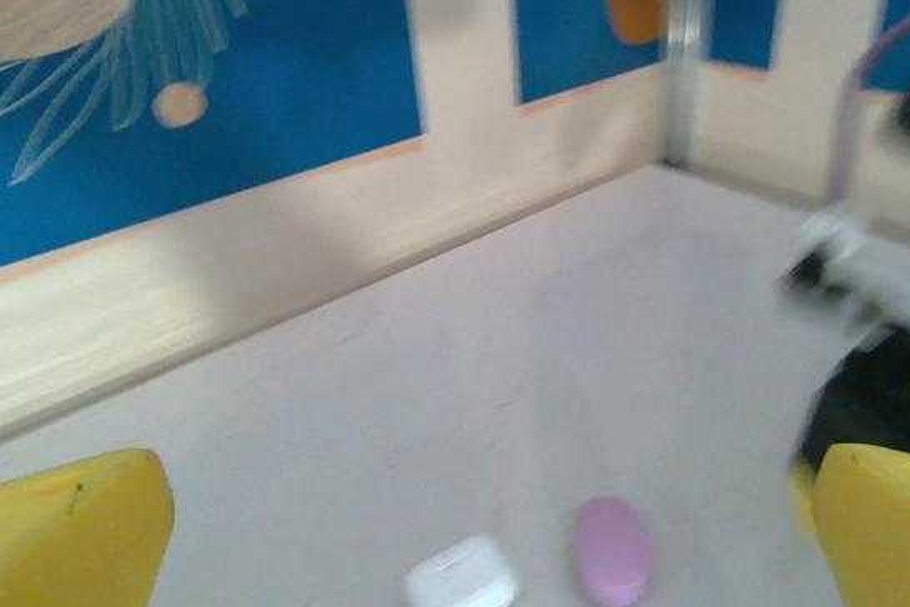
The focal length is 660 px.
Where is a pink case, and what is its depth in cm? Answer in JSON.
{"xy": [610, 537], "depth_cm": 36.7}
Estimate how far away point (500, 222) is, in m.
0.798
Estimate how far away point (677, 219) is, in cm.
75.0
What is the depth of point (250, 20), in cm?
55.1
